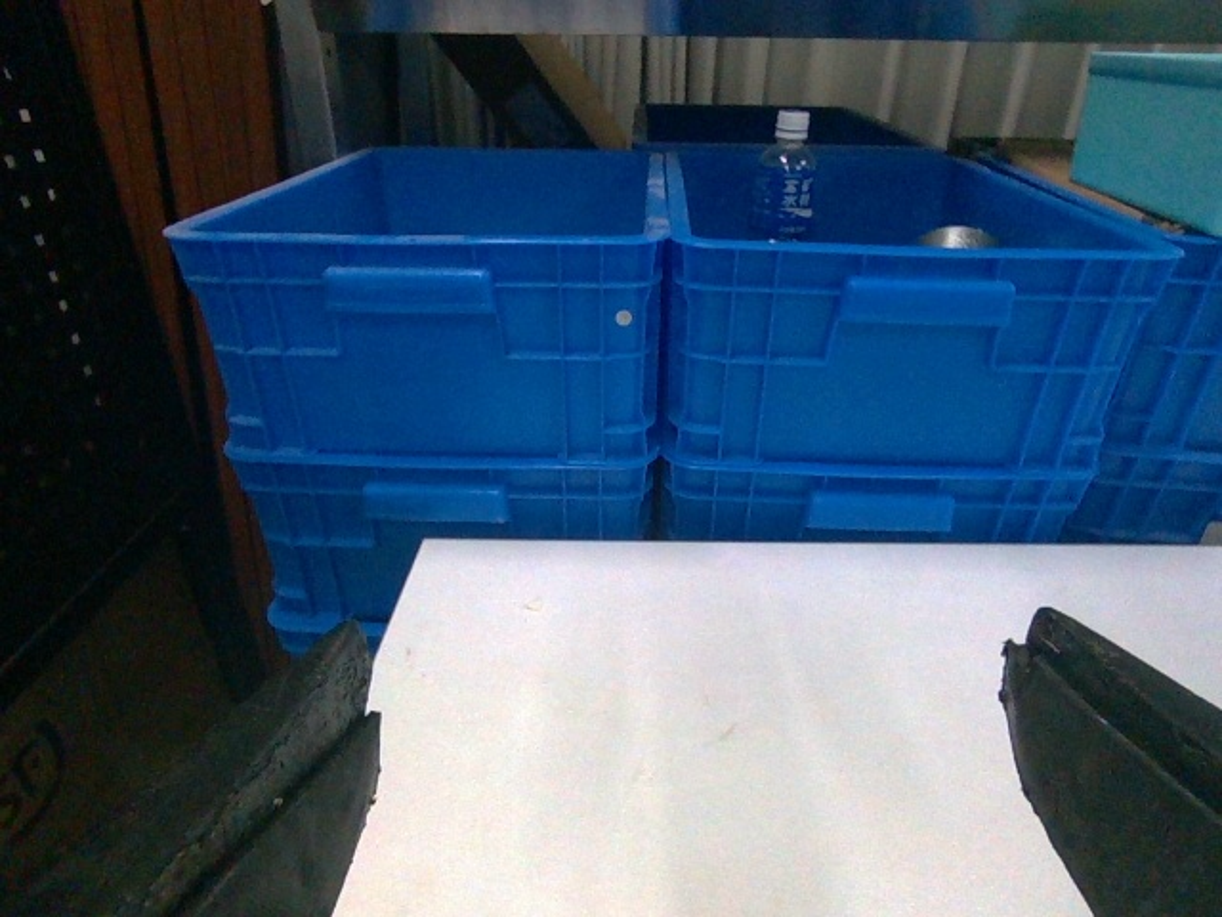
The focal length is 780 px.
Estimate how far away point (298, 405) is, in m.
0.521
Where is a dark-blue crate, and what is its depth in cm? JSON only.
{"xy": [405, 300], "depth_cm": 46.8}
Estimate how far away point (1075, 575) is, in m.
0.529
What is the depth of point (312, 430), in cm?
53.2
